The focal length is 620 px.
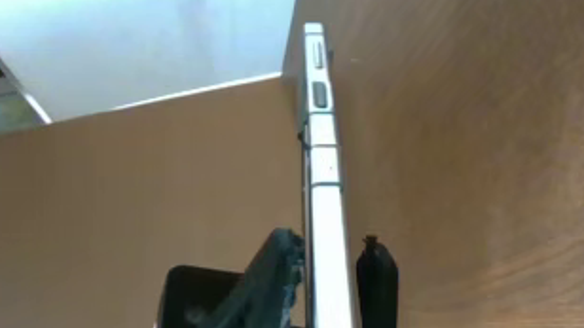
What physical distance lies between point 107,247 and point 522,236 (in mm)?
701

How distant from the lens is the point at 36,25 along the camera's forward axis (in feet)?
2.48

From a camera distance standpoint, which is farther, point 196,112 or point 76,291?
point 196,112

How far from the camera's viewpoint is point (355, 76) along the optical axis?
2.006ft

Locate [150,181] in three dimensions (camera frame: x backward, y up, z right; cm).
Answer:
(-95.5, -2.8, -20.9)

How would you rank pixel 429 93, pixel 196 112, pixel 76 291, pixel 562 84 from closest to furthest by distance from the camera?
1. pixel 562 84
2. pixel 429 93
3. pixel 76 291
4. pixel 196 112

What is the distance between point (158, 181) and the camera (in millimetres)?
956

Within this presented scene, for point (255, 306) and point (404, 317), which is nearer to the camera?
point (255, 306)

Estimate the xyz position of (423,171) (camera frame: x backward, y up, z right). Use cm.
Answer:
(-48.4, -0.6, 10.6)

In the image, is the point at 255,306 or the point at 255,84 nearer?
the point at 255,306

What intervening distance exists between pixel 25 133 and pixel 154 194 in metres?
0.21

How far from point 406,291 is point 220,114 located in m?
0.50

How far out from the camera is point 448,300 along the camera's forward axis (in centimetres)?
48.7

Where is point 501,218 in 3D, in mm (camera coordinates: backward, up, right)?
(-372, -34, 131)

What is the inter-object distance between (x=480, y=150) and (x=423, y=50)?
0.10m

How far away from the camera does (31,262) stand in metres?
0.91

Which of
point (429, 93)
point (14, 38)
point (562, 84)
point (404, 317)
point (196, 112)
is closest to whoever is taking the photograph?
point (562, 84)

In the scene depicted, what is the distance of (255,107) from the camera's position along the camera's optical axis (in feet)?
3.30

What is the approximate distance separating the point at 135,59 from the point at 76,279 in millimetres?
321

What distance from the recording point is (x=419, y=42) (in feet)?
1.45

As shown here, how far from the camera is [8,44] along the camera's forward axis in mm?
783

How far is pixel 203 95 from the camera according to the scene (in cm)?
100.6

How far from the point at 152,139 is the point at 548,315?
744 millimetres
